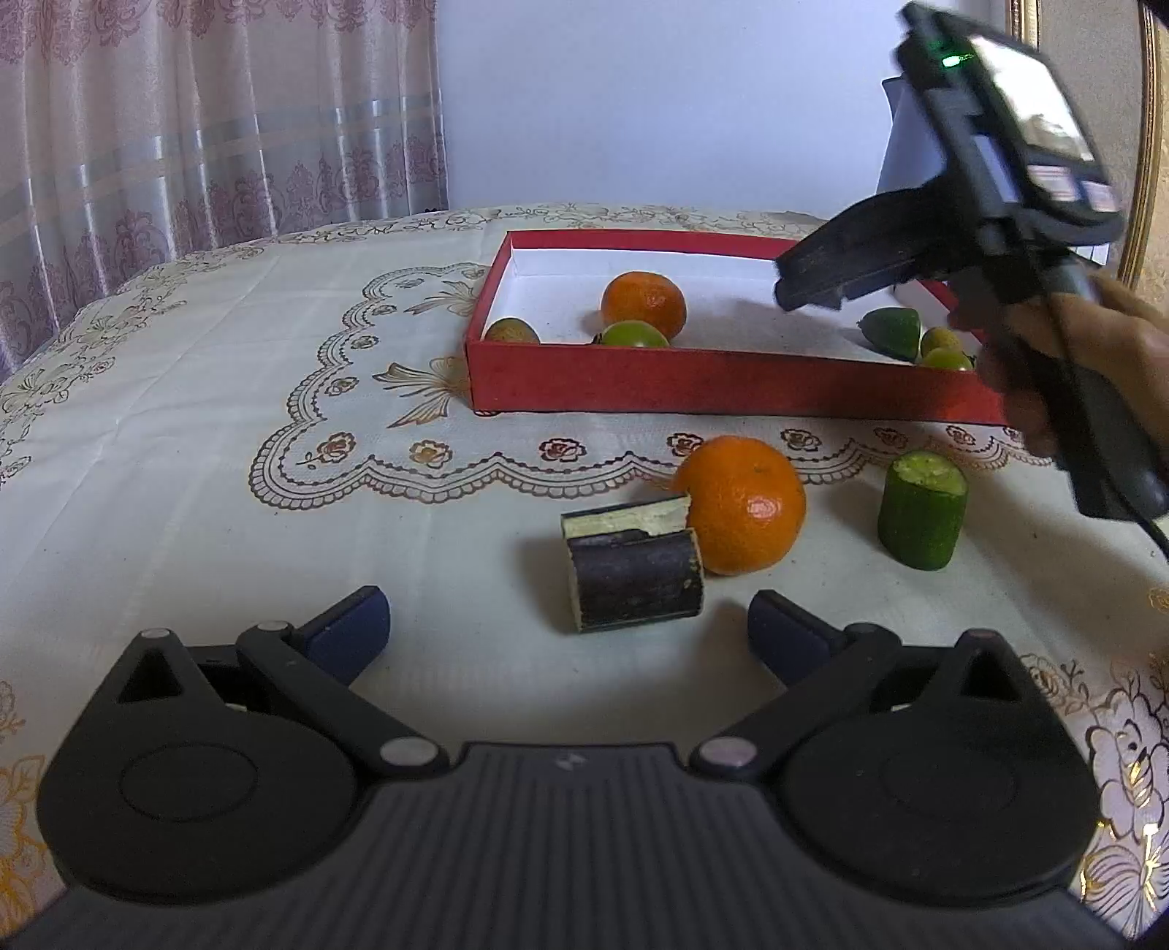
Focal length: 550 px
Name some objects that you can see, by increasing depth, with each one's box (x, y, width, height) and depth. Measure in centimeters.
1. green cucumber piece: [877, 450, 91, 120]; 15.5 cm
2. red box: [465, 229, 539, 196]; 21.1 cm
3. small green fruit: [599, 321, 70, 26]; 22.4 cm
4. small green fruit: [921, 349, 53, 22]; 22.7 cm
5. small green fruit: [858, 307, 63, 54]; 27.2 cm

